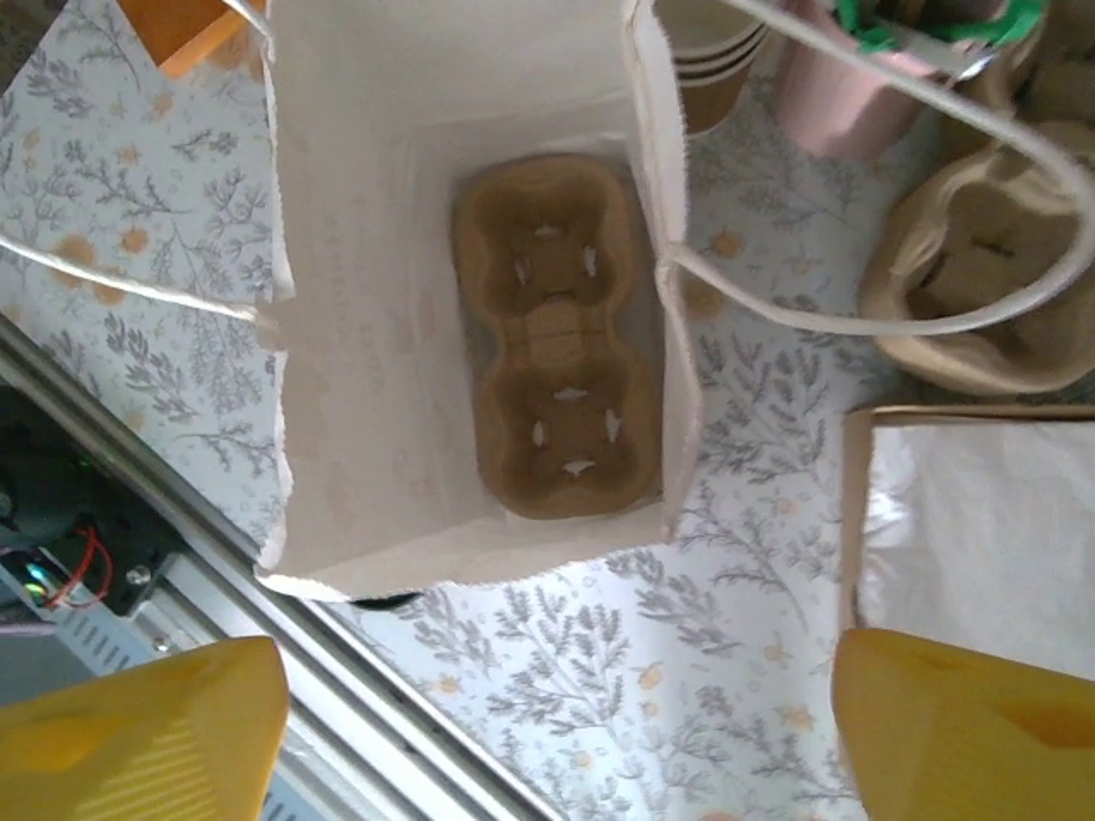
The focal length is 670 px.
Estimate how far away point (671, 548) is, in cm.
41.9
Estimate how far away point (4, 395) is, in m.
0.492
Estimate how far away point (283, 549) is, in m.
0.179
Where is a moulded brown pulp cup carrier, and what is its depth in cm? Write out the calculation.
Location: (550, 238)
Endpoints: (541, 157), (580, 516)
Size in the image = sqrt((580 - 541)^2 + (516 - 157)^2) = 361 px
Actual size ≈ 21.5 cm
Depth = focal length * actual size / size in the image = 670 * 21.5 / 361 = 39.9 cm
